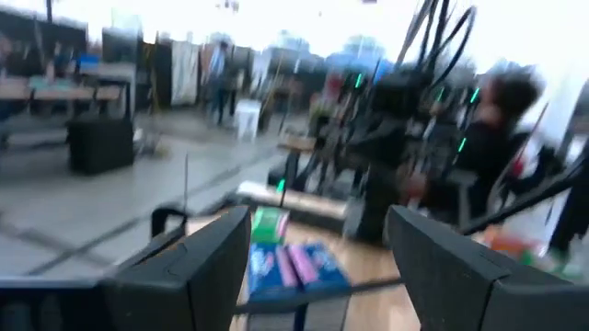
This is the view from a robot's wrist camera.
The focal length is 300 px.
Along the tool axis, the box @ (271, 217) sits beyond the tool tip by 9 in.
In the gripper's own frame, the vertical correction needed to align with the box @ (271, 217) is 5 in down.
